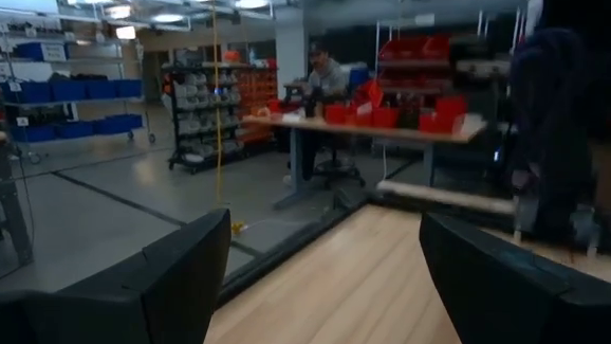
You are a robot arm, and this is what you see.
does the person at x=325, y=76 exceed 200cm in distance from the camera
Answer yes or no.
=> Yes.
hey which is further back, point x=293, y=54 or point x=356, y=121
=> point x=293, y=54
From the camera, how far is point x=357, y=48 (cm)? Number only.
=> 520
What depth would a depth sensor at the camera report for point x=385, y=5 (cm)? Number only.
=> 492
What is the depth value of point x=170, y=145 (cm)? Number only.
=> 529
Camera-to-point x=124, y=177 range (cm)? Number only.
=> 408
